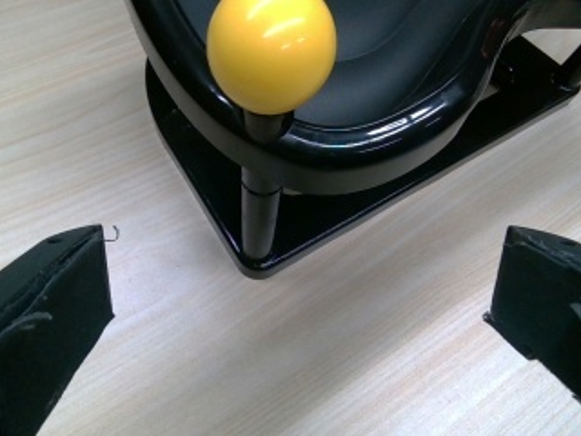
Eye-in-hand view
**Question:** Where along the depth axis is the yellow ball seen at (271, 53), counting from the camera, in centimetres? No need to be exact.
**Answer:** 9 centimetres

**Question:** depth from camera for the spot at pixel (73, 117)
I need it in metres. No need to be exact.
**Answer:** 0.25 metres

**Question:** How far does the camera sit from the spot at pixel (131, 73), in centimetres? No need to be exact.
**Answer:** 27 centimetres

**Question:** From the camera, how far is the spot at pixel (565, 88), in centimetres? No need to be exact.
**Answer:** 28 centimetres

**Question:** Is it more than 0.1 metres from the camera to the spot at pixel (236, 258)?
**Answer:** yes

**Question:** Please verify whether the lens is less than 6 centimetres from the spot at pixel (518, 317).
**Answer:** no

